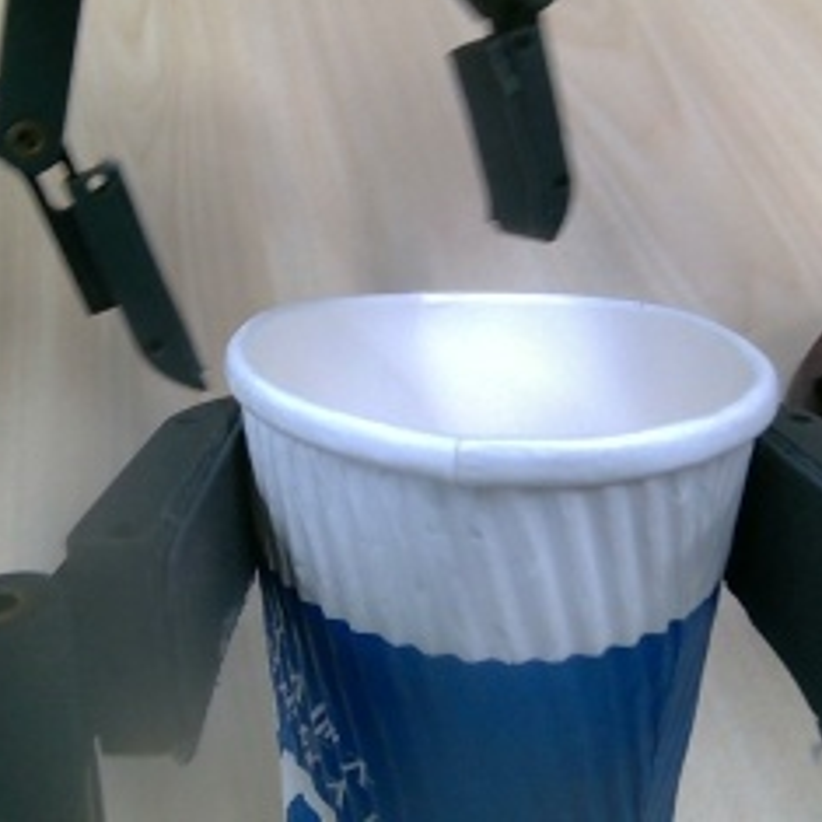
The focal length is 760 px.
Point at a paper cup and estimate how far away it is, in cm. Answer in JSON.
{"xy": [498, 508], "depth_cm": 6.6}
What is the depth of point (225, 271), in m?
0.244
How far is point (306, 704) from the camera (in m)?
0.083
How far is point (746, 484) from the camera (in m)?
0.089
